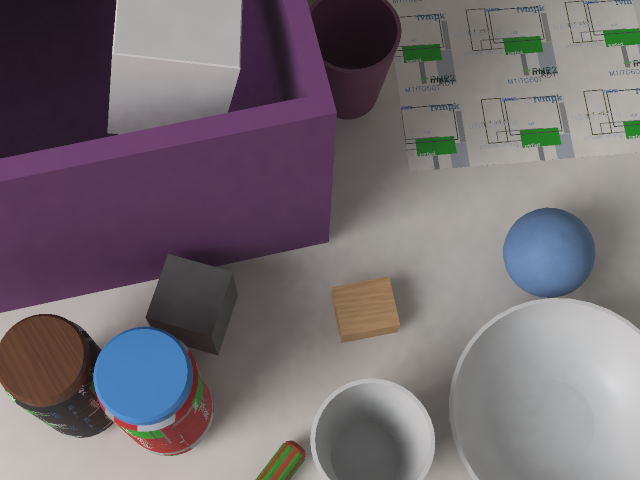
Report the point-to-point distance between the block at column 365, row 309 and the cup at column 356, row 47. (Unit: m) 0.216 m
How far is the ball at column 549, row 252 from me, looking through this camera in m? 0.706 m
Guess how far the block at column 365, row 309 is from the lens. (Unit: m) 0.734 m
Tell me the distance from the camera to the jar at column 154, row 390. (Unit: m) 0.594 m
